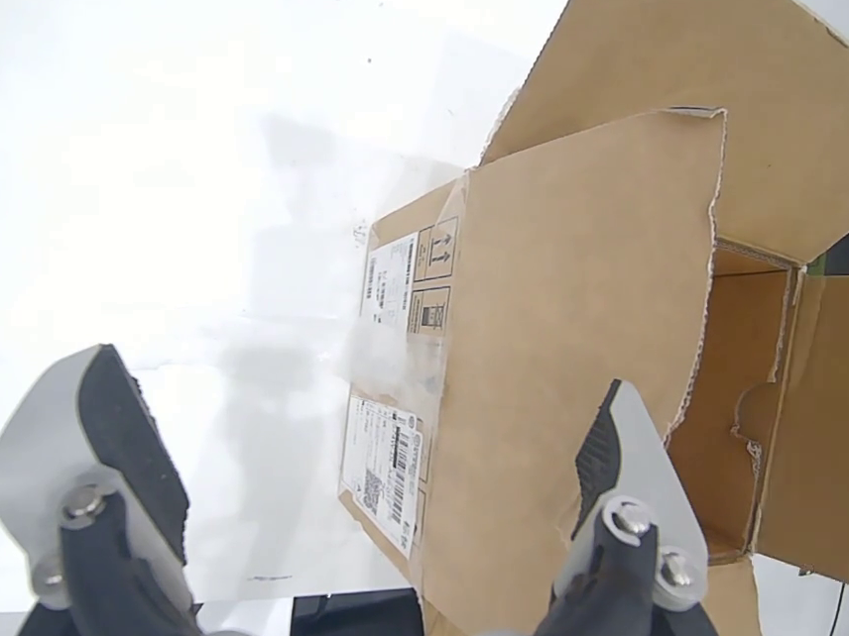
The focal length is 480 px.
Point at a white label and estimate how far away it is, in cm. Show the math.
Pixel: (389, 275)
Endpoints: (382, 324), (393, 242)
Size in pixels = √((393 − 382)² + (324 − 242)²) = 83 px
Real size ≈ 6.0 cm
Depth = focal length × real size ÷ size in pixels = 480 × 6.0 ÷ 83 = 34.7 cm
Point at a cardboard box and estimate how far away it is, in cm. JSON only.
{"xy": [627, 232], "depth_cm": 16.0}
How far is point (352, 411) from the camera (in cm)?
39.2
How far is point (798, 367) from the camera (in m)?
0.331
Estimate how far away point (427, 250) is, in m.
0.283
